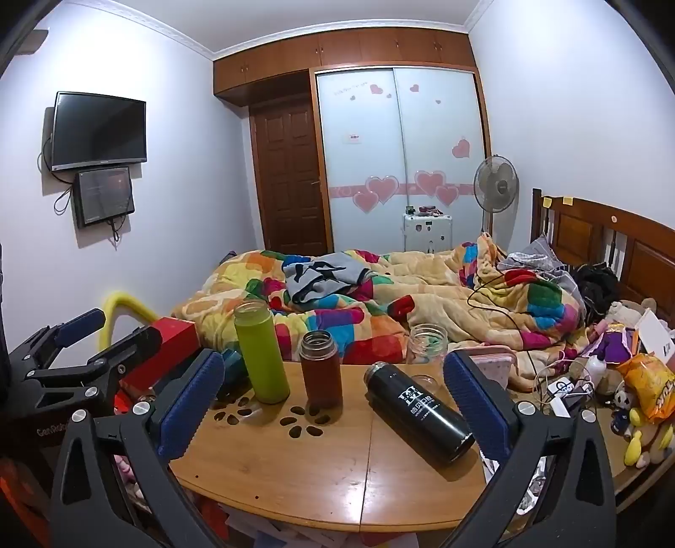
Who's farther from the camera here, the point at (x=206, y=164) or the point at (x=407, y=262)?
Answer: point at (x=206, y=164)
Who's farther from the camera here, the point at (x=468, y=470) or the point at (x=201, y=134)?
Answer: point at (x=201, y=134)
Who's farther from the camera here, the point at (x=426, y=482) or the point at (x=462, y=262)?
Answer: point at (x=462, y=262)
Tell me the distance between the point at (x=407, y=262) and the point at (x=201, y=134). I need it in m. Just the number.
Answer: 2.1
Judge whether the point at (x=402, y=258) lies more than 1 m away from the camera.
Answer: yep
